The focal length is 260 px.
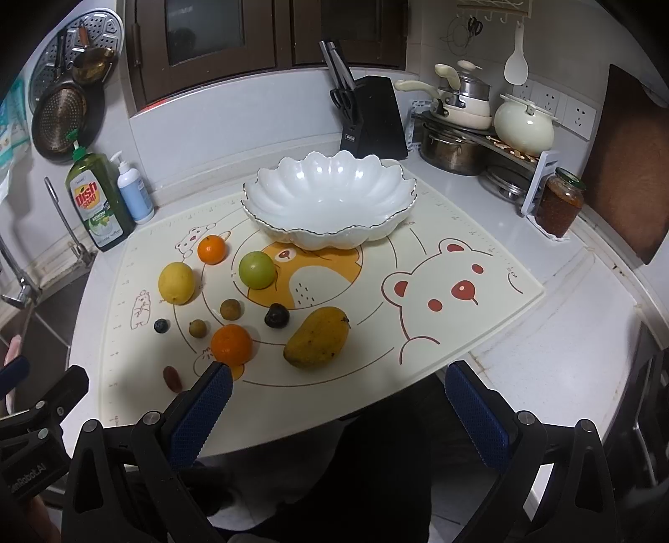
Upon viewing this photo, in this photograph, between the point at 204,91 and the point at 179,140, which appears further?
the point at 179,140

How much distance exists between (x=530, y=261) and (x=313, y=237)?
38.4cm

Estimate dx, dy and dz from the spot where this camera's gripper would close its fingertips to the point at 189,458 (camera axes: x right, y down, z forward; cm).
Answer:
(-5.2, 2.1, -6.7)

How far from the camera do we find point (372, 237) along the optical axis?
1.118ft

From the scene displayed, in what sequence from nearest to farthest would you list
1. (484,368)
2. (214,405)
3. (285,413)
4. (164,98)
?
1. (214,405)
2. (285,413)
3. (484,368)
4. (164,98)

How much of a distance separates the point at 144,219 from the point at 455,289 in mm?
645

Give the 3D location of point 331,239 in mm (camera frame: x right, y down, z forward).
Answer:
(-8, -59, 318)

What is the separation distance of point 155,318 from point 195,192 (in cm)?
37.7

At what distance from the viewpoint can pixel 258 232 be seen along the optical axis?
1.368ft

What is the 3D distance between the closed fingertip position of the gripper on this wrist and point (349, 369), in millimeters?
141

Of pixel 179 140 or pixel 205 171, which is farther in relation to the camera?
pixel 205 171

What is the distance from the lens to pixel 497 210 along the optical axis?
480 millimetres

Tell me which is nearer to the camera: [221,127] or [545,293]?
[545,293]

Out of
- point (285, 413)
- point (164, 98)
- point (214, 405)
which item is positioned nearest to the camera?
point (214, 405)

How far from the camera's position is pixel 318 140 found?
0.601 m

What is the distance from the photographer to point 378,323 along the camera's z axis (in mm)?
297

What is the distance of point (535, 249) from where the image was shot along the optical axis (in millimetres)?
394

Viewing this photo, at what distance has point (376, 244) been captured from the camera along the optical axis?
38.9 cm

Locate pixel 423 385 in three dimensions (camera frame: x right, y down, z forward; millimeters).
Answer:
(91, 104, 249)

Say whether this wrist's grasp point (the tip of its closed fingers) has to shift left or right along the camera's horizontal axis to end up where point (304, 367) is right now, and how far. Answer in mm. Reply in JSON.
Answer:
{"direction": "left", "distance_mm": 37}

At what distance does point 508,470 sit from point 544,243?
55.7 centimetres

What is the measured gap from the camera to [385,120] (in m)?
0.514

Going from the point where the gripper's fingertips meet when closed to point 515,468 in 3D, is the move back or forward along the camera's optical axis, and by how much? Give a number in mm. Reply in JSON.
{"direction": "back", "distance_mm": 87}

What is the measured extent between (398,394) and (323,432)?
8.6cm

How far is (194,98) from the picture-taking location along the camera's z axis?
15.24 inches

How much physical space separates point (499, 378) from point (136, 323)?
0.489 meters

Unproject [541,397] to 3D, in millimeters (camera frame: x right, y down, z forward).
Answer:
(248, 134, 220)
